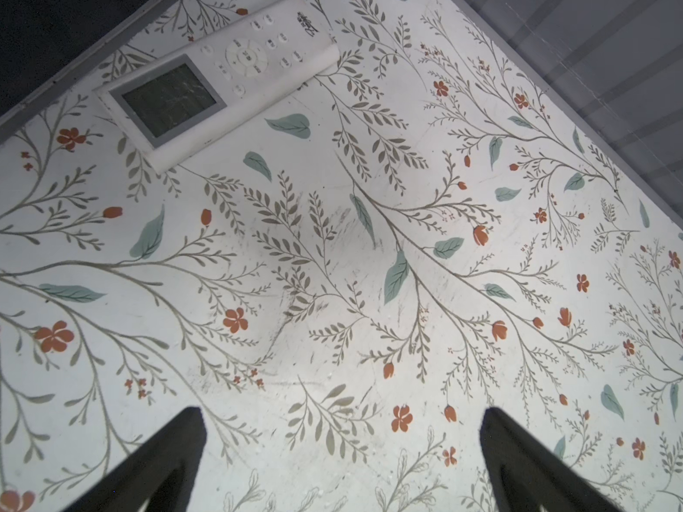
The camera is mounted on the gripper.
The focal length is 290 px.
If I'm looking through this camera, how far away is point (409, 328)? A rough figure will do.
around 8 in
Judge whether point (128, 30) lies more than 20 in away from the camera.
no
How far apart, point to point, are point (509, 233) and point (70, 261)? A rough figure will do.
around 12 in
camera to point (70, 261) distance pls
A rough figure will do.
around 6 in
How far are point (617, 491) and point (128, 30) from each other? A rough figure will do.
around 21 in
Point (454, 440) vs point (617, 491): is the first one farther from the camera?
no
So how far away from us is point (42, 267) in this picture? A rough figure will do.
around 6 in
